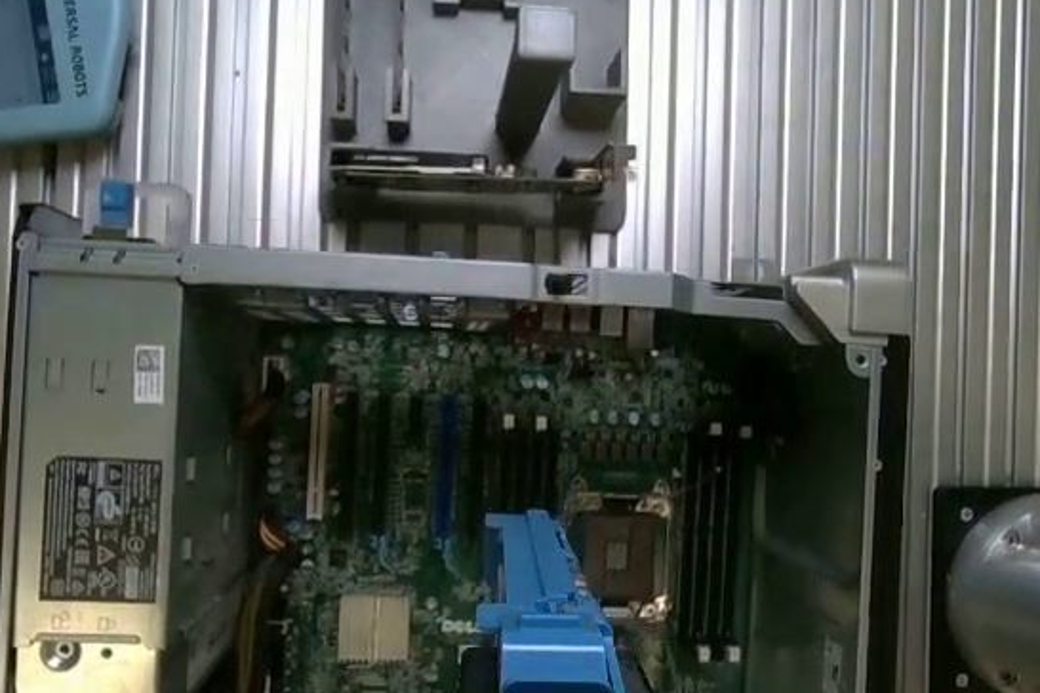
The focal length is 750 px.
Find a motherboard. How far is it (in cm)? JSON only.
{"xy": [408, 435], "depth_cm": 48.8}
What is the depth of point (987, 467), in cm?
54.2
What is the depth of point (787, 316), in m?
0.370
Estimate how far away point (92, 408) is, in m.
0.332
